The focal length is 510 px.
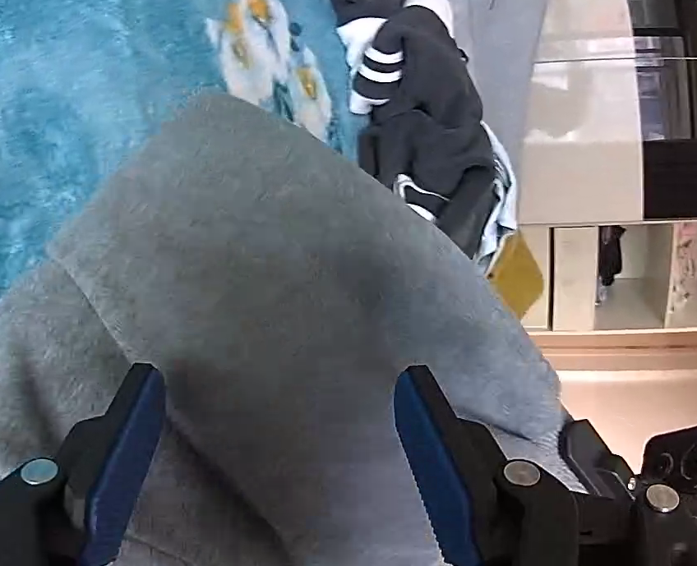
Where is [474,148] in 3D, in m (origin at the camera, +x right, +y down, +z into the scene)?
(0.114, -0.117, 0.432)

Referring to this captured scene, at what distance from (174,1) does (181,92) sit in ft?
0.167

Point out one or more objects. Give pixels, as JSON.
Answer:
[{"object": "grey sweater", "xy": [266, 318]}]

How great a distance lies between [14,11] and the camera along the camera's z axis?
13.2cm

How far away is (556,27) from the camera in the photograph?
4.311 ft

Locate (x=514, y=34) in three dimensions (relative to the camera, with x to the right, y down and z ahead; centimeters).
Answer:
(33.4, -46.4, 85.8)

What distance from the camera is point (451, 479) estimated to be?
84 millimetres

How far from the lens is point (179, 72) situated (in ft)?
0.743

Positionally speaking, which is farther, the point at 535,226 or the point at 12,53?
the point at 535,226

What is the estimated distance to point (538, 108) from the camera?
1454 mm

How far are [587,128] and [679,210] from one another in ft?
1.638

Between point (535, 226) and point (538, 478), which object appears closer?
point (538, 478)

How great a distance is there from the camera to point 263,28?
30.5cm

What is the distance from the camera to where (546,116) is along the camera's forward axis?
1461 mm

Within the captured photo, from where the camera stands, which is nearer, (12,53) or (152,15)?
(12,53)

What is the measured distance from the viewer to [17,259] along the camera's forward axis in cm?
14.4

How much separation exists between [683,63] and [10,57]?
75.80 inches

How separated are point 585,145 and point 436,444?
5.378ft
